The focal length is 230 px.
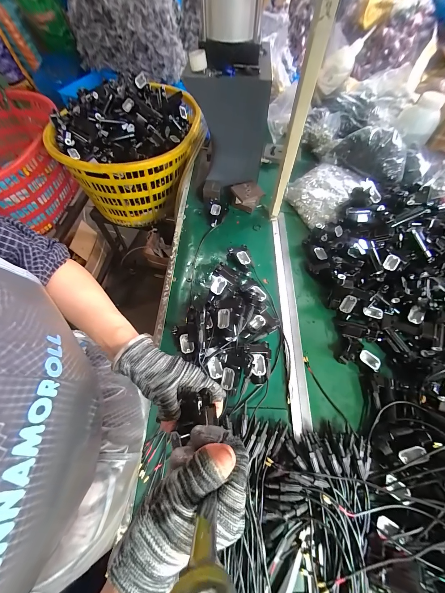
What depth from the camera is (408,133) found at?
0.782 meters

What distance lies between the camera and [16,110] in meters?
1.047

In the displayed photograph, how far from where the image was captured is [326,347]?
1.683 ft

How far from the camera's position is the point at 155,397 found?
232 millimetres

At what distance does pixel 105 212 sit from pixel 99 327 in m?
0.829

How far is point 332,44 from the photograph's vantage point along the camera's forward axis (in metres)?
0.403

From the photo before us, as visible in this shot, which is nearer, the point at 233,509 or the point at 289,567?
the point at 233,509

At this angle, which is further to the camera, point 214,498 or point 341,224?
point 341,224

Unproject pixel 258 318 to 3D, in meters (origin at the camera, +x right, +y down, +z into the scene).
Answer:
(0.080, 0.049, 0.510)

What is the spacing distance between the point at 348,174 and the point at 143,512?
2.994ft

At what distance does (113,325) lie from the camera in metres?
0.274

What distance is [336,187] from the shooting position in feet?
2.289

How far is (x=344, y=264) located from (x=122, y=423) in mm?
553

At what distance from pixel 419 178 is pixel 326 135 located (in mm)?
344

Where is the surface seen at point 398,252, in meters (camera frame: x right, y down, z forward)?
(0.416, -0.103, 0.546)

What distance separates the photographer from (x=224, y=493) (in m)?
0.152

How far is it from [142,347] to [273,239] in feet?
1.736

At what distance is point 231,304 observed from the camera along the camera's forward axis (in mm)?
473

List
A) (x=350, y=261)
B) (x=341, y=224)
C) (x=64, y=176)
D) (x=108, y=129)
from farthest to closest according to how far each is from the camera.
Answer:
(x=64, y=176), (x=108, y=129), (x=341, y=224), (x=350, y=261)

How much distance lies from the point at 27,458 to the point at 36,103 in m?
1.446

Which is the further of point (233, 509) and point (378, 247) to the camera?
point (378, 247)

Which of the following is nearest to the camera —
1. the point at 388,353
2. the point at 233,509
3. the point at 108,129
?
the point at 233,509

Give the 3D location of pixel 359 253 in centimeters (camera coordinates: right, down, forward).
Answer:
(32.5, -10.3, 54.7)
